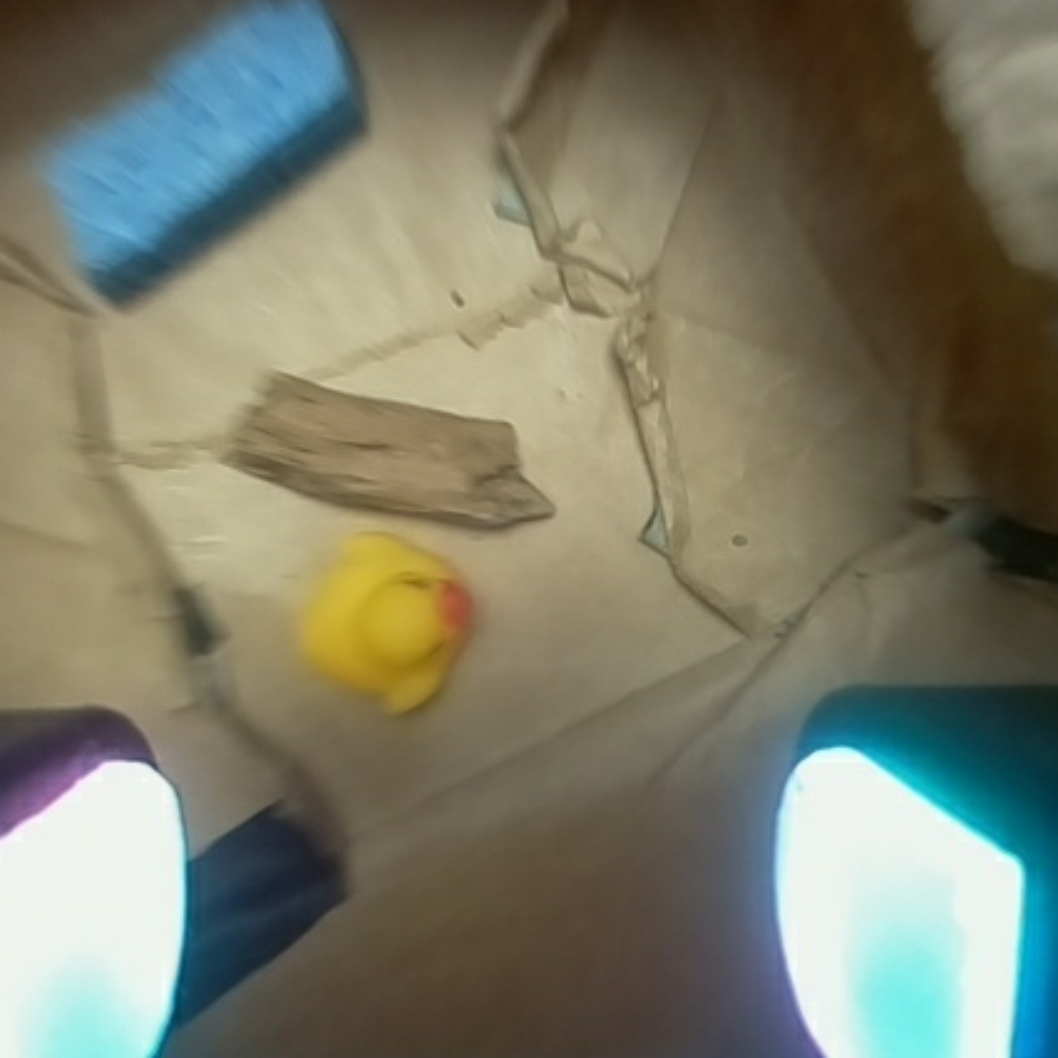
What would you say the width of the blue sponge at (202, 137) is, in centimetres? 3.2 centimetres
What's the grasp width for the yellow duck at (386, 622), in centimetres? 3.1 centimetres
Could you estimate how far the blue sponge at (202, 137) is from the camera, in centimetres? 15.9 centimetres
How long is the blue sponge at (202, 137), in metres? 0.066 metres
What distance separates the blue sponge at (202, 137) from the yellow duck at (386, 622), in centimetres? 10.1 centimetres
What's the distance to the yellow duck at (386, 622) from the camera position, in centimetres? 15.3 centimetres
